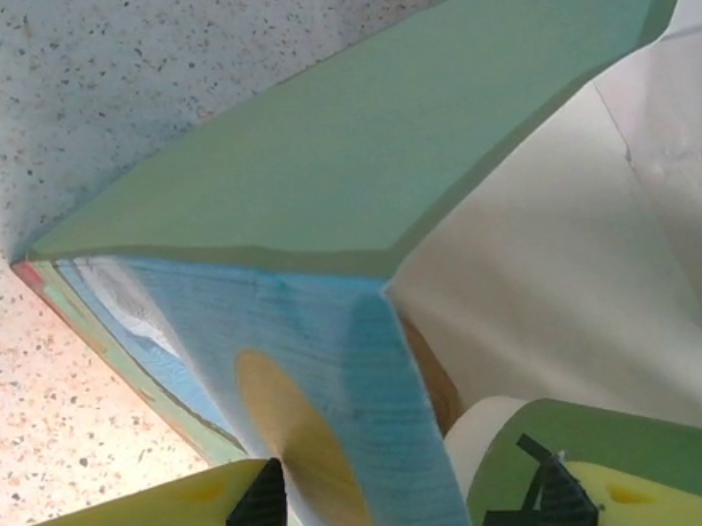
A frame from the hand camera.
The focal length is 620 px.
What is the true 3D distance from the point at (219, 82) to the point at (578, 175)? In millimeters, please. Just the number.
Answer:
198
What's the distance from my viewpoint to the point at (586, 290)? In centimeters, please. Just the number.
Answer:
23.6
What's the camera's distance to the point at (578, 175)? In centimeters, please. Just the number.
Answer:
20.6
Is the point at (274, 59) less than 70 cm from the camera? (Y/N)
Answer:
Y
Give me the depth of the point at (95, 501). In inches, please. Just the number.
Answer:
11.5
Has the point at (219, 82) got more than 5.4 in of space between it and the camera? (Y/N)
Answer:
Y
